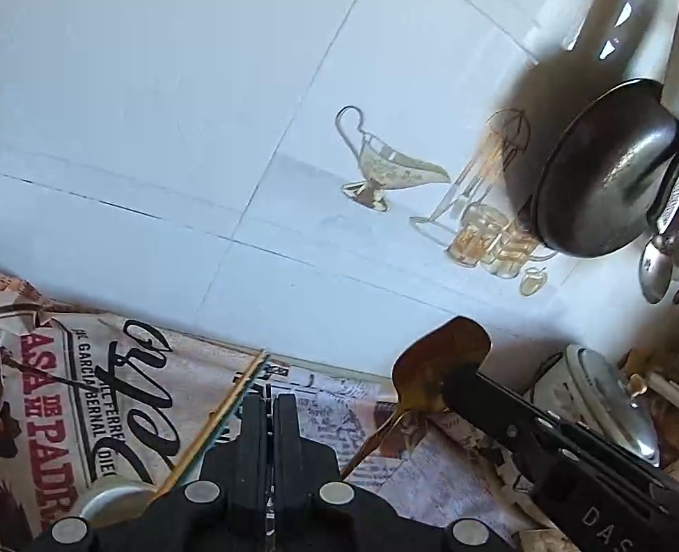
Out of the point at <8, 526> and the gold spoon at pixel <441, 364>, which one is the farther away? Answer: the point at <8, 526>
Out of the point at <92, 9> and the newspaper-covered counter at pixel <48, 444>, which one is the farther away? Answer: the newspaper-covered counter at pixel <48, 444>
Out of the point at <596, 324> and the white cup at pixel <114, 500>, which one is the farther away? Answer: the point at <596, 324>
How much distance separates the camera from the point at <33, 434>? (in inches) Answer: 11.2 inches
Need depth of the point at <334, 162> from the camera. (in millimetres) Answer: 359 millimetres
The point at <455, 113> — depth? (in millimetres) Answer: 356 millimetres
